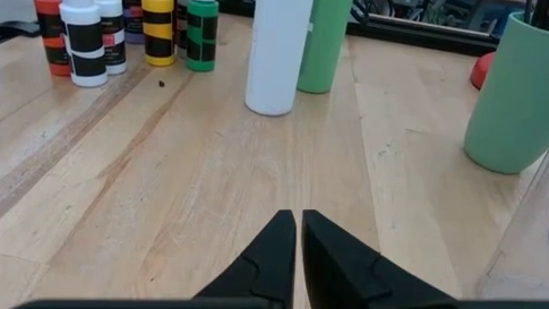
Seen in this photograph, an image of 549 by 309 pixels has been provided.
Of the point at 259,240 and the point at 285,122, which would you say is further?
the point at 285,122

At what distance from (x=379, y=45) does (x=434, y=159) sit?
12.63 inches

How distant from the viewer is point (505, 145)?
0.322 metres

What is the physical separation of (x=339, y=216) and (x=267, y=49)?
0.525ft

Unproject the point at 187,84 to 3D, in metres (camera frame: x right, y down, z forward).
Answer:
(-0.095, -0.076, 0.397)

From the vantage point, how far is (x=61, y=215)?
8.77 inches

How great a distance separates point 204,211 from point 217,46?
1.042 feet

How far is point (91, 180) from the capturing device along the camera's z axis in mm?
252

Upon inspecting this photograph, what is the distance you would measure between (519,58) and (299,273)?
0.235 meters

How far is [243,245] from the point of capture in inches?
8.89

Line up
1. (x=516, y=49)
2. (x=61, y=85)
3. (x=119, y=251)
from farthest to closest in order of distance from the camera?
(x=61, y=85) > (x=516, y=49) > (x=119, y=251)

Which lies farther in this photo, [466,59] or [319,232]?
[466,59]

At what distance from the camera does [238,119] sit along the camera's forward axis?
13.82 inches

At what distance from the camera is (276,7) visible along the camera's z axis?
11.93 inches

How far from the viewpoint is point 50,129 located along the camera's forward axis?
0.962ft

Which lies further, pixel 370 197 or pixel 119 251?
pixel 370 197

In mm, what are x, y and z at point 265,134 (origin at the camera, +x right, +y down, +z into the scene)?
(-9, -18, 335)

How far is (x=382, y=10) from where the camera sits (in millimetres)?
2169

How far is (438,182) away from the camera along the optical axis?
0.313 meters

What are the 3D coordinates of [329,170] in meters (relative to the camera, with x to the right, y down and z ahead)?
(0.045, 0.013, 0.305)

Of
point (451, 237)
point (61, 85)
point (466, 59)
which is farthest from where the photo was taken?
point (466, 59)

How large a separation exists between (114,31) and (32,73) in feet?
0.321

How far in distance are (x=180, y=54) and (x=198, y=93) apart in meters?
0.095
